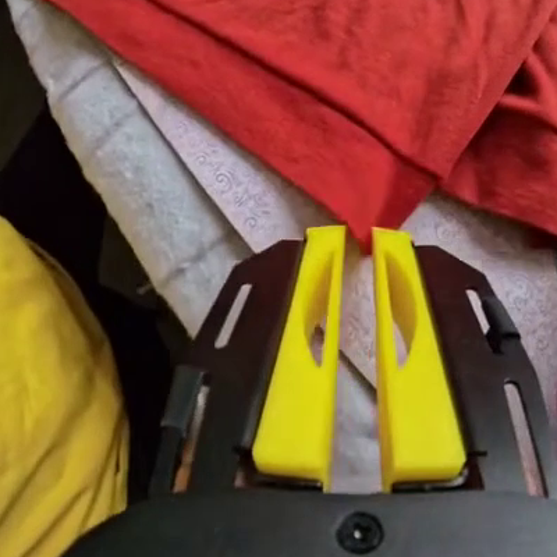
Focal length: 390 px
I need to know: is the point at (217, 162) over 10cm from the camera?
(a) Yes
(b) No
a
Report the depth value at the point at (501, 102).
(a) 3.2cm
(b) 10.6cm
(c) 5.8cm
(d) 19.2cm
d
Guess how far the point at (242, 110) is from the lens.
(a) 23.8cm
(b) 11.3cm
a
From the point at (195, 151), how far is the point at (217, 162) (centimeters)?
1.9cm
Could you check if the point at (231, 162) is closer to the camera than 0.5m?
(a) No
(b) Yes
b
